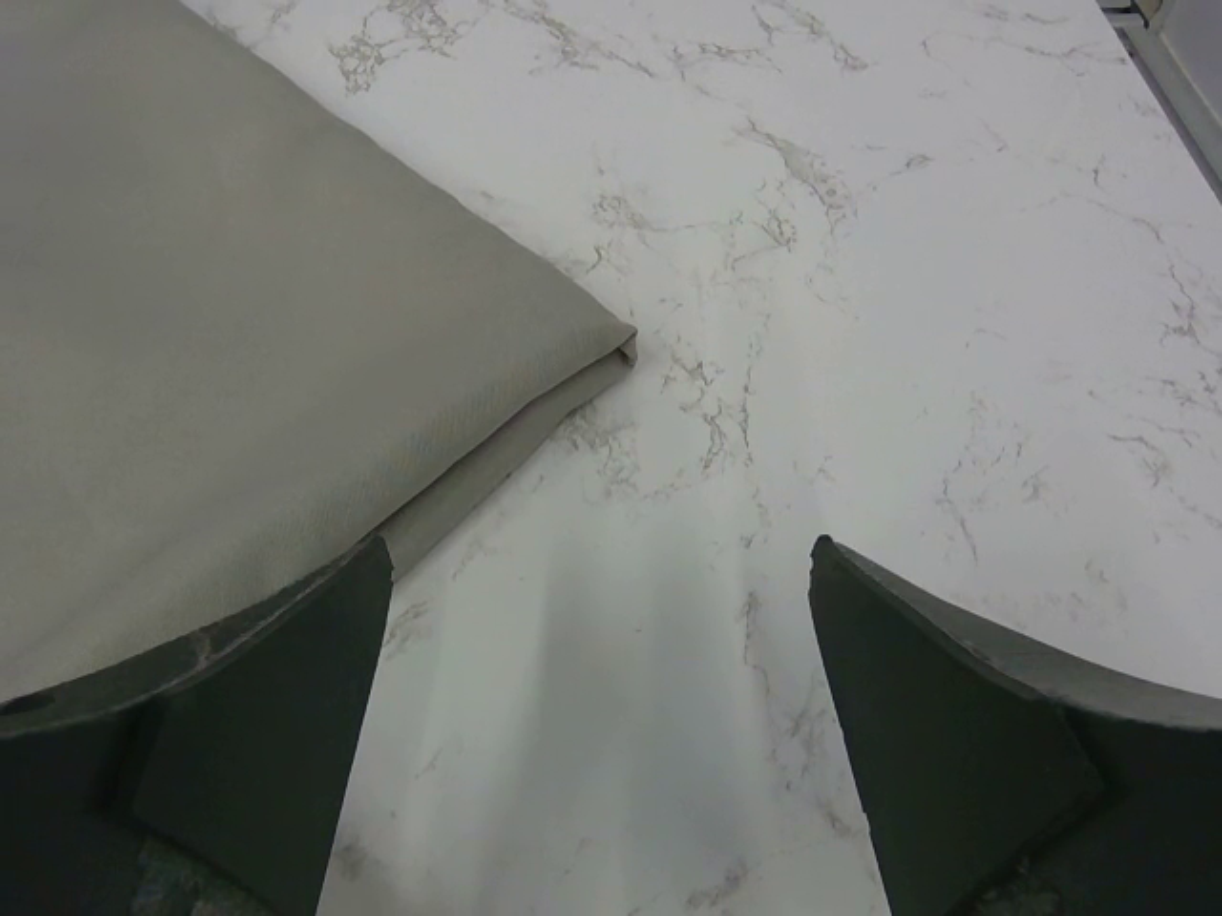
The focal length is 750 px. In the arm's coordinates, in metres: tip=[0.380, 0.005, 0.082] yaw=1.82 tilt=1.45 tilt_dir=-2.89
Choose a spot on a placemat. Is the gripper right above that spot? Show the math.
Placemat: at (230, 325)
Going straight down, the gripper lands at: (608, 672)
Offset right in the picture ≈ -0.134 m
Offset up in the picture ≈ 0.122 m
Picture right, in the arm's axes = (cos(yaw), sin(yaw)) = (cos(1.82), sin(1.82)) = (-0.247, 0.969)
Picture up, in the arm's axes = (-sin(yaw), cos(yaw)) = (-0.969, -0.247)
Move = offset right * picture right + offset up * picture up = -0.134 * (-0.247, 0.969) + 0.122 * (-0.969, -0.247) = (-0.085, -0.160) m
Target = tip + move = (0.380, 0.005) + (-0.085, -0.160) = (0.295, -0.155) m
Distance to move = sqrt((-0.085)^2 + (-0.160)^2) = 0.181 m
Lined up (within 0.02 m)? 0.181 >= 0.02, so no
